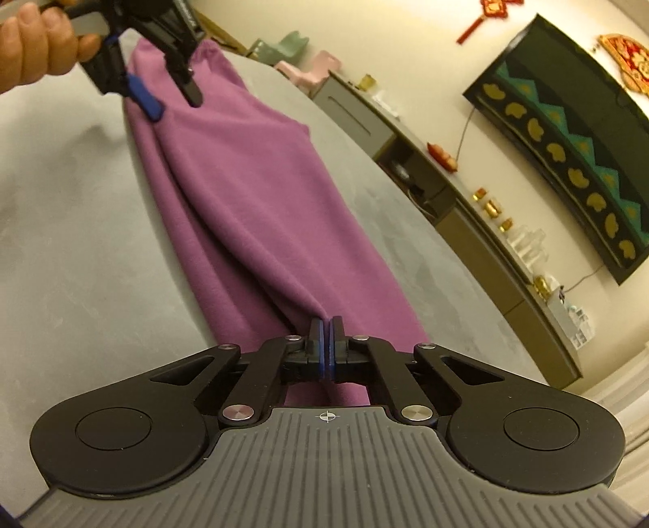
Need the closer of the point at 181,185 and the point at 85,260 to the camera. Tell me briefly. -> The point at 85,260, I think.
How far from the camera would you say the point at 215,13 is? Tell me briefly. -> Around 2.57 m.
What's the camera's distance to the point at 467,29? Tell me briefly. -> 1.36 m, roughly.
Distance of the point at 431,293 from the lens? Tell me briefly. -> The camera is 0.41 m from the point at 431,293.
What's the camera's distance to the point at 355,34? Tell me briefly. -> Looks like 1.79 m.
